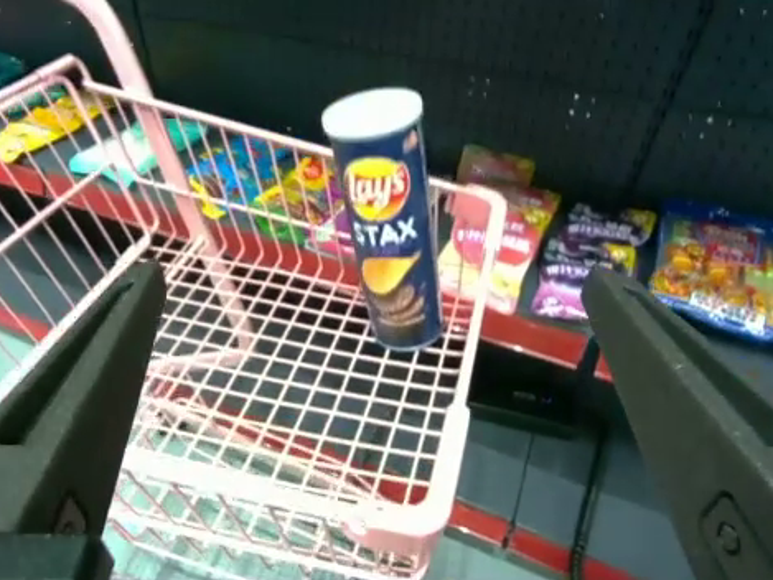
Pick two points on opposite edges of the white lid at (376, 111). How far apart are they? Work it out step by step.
Real size ≈ 6.9 cm
Edge pixels: (324, 125), (421, 101)
Size in the image = √((421 - 324)² + (125 - 101)²) = 100 px
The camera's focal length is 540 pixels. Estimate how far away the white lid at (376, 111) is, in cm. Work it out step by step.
Distance from the camera = focal length × real size / size in the image = 540 × 6.9 / 100 = 37.3 cm
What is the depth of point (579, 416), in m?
0.953
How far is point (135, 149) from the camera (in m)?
0.883
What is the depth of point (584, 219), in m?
0.754
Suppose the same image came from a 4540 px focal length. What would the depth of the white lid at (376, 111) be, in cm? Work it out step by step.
Distance from the camera = focal length × real size / size in the image = 4540 × 6.9 / 100 = 313.3 cm
